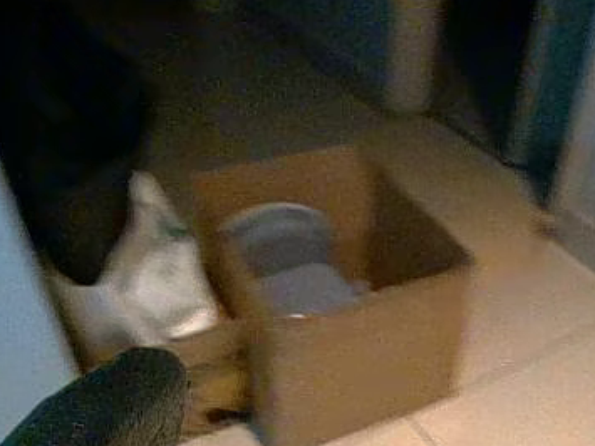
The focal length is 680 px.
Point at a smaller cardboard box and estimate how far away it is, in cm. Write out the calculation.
Pixel: (359, 366)
Edges: (237, 316), (458, 244)
Apparent size = sqrt((458 - 237)^2 + (316 - 244)^2) = 232 px
True size ≈ 31.3 cm
Distance from the camera = focal length * true size / apparent size = 680 * 31.3 / 232 = 91.7 cm
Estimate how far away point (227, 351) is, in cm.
92.3
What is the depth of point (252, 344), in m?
0.910
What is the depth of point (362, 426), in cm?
100.8
